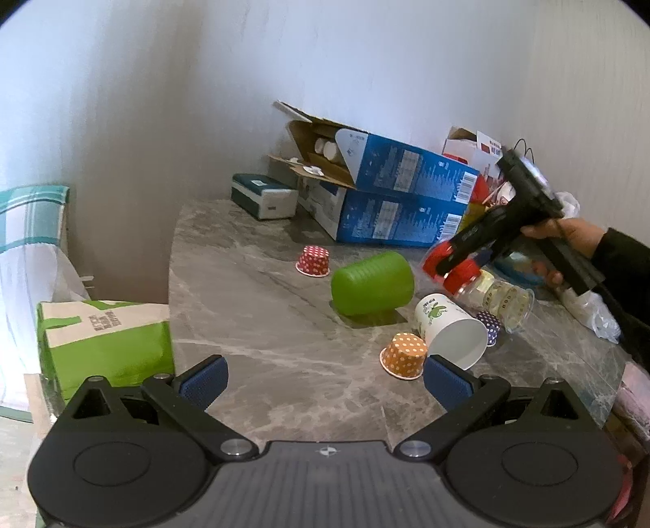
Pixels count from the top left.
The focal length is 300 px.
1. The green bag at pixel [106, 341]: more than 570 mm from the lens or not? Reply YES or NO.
NO.
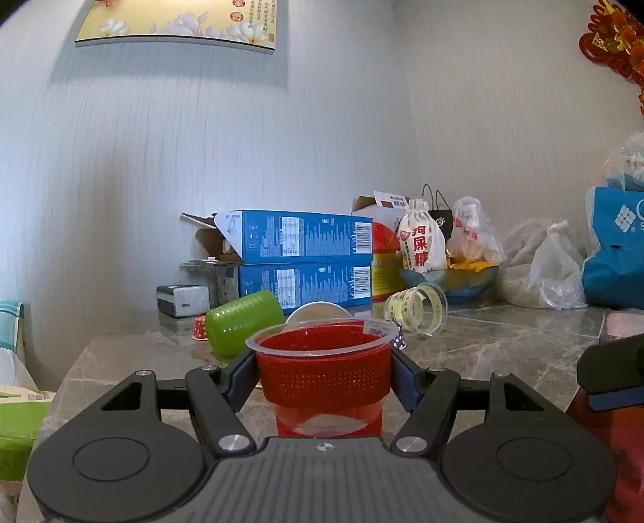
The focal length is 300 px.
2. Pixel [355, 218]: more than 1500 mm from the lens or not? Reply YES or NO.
NO.
